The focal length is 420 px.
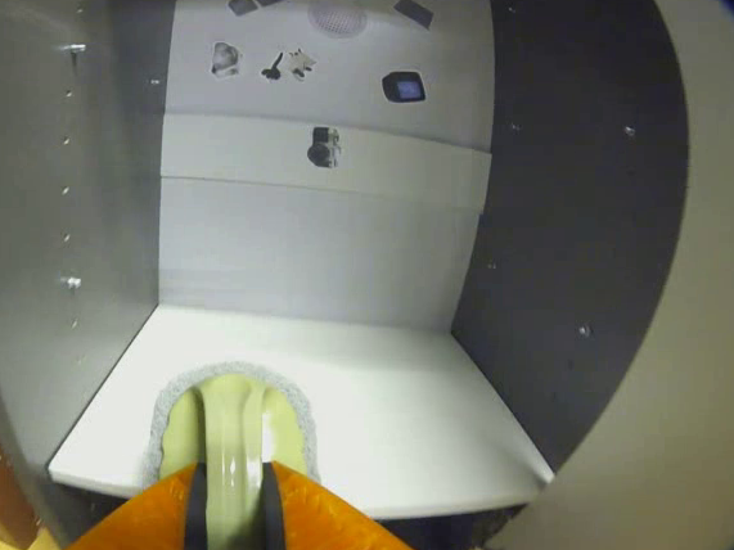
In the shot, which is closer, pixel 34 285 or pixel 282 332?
pixel 34 285

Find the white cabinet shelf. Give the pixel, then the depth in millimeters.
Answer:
(431,433), 280 millimeters

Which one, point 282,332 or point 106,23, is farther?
point 282,332

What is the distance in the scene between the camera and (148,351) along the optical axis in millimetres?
304

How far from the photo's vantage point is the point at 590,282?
0.272 meters

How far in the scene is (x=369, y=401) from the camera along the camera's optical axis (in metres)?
0.307

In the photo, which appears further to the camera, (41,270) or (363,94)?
(363,94)

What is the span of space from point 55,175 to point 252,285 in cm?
27.4

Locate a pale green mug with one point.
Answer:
(235, 431)

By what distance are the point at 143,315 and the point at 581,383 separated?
37.0cm

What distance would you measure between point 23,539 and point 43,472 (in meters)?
0.332

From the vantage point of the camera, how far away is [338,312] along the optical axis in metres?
0.455

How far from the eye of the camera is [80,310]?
0.680 ft

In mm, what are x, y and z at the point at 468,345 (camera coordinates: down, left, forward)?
(83, -114, 446)

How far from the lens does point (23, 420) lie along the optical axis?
0.138 meters

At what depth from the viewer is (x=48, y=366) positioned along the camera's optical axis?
0.546 feet

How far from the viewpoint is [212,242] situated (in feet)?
1.312

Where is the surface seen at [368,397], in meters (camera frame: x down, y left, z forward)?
(0.106, -0.005, 0.312)

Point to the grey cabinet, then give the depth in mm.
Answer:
(46,176), 153 mm

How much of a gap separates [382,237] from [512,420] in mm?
240
